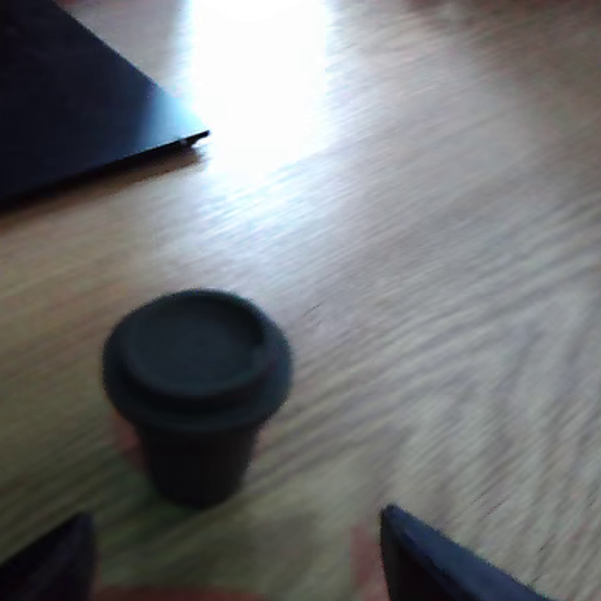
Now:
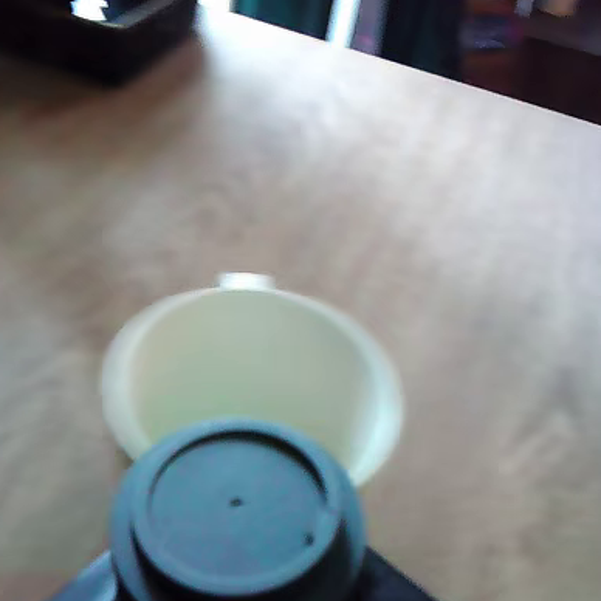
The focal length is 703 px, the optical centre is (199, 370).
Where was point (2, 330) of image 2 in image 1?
[589, 165]
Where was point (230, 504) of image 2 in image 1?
moved
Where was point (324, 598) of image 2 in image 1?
on the gripper
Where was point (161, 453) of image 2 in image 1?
moved
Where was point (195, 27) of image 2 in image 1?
out of view
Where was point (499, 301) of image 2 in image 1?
out of view
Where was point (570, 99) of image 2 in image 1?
out of view
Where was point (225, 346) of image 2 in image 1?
out of view
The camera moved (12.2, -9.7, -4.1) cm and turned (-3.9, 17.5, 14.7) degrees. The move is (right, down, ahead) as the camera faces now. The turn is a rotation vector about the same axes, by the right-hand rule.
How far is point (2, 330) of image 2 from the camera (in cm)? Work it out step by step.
Same point in image 1: (589, 165)
Lens distortion: small
Corrected for the turn = (589, 165) rotated by (3.9, -17.5, -14.7) degrees = (287, 75)
Disparity in x = 287 - 2 = 285 px
Pixels from centre = 287 - 199 = 88 px
Depth = (focal length × move right - pixels from centre × move ahead) / disparity = (703 × 12.2 - 88 × (-4.1)) / 285 = (8576.6 - (-360.8)) / 285 = 8937.4 / 285 = 31.4 cm
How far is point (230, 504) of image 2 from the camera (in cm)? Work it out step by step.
Same point in image 1: it moved, so can't triangulate
Depth by eye ≈ 8.8 cm
